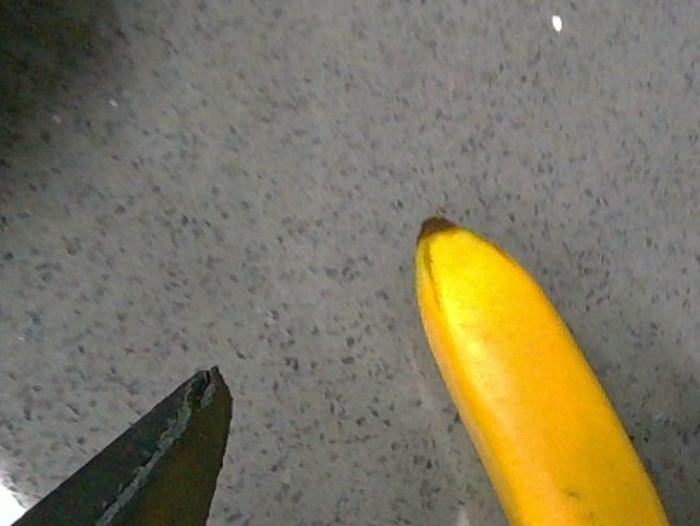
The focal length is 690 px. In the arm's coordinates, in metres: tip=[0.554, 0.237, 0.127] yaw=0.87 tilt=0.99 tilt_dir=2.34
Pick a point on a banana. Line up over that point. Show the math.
Banana: pixel (543, 429)
Spot straight below the gripper: (402, 463)
Offset right in the picture ≈ 0.027 m
Offset up in the picture ≈ 0.005 m
Picture right, in the arm's axes = (cos(yaw), sin(yaw)) = (cos(0.87), sin(0.87)) = (0.645, 0.764)
Picture up, in the arm's axes = (-sin(yaw), cos(yaw)) = (-0.764, 0.645)
Move = offset right × picture right + offset up × picture up = 0.027 × (0.645, 0.764) + 0.005 × (-0.764, 0.645) = (0.014, 0.024) m
Target = tip + move = (0.554, 0.237) + (0.014, 0.024) = (0.568, 0.261) m
Distance to move = √(0.014² + 0.024²) = 0.028 m
Lined up before the move (within 0.02 m)? 0.028 ≥ 0.02, so no
